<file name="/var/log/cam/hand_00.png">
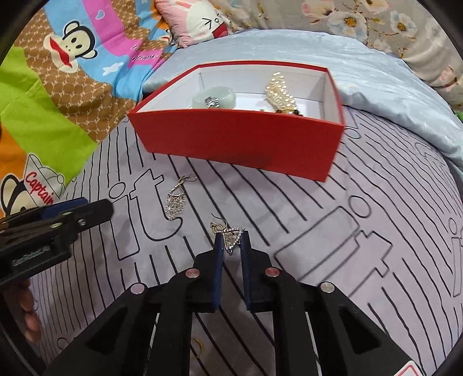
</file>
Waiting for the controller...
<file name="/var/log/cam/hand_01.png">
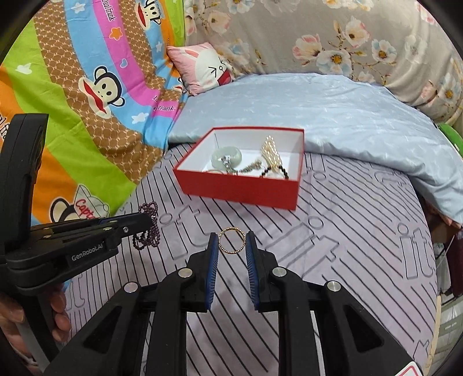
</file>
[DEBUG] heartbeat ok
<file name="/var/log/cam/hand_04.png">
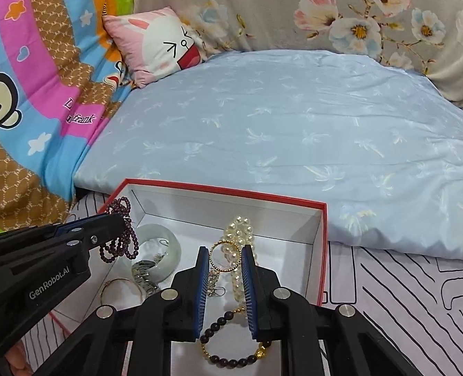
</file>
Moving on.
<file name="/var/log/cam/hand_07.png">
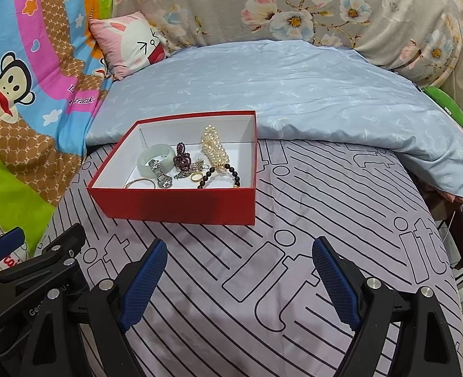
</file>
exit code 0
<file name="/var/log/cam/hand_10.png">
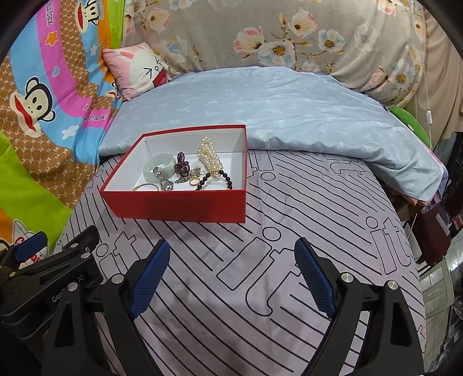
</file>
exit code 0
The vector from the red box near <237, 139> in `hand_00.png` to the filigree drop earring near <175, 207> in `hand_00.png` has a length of 8.6 centimetres.
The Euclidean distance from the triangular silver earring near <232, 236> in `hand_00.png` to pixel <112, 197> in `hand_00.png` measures 15.5 centimetres.
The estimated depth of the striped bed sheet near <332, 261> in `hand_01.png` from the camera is 21.2 centimetres.
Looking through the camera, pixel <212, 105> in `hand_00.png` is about 22.9 centimetres away.
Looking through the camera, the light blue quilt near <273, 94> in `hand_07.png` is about 45.1 centimetres away.
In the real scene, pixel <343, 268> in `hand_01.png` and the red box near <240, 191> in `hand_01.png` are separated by 20.3 centimetres, point to point.
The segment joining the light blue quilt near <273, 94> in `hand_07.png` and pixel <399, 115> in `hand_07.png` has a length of 34.6 centimetres.
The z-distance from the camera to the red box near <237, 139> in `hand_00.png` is 15.3 centimetres.
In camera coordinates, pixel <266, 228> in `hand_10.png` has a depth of 24.4 centimetres.
